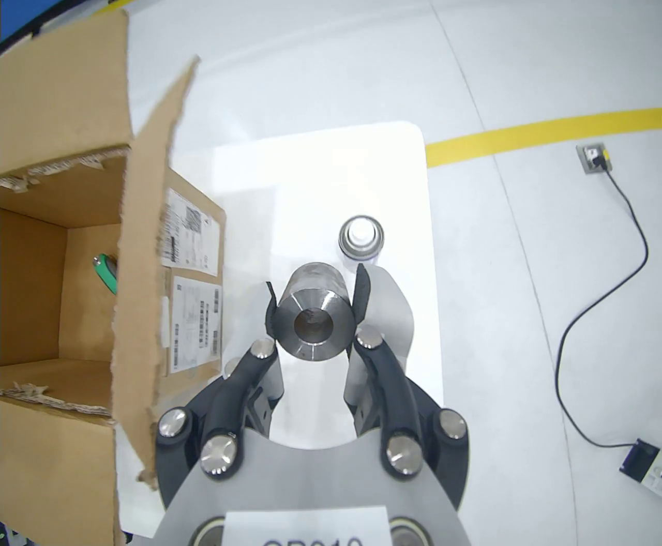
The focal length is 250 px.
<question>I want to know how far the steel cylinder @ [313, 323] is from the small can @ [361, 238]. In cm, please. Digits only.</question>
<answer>14.0</answer>
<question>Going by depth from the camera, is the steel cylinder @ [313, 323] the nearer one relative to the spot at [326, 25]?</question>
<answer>Yep</answer>
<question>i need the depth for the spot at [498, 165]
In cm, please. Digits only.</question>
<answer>86.7</answer>
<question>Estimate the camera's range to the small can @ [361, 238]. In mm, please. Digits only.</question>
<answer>235</answer>
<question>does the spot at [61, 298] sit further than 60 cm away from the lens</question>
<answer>Nope</answer>
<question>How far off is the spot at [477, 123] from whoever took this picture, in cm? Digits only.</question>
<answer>90.5</answer>
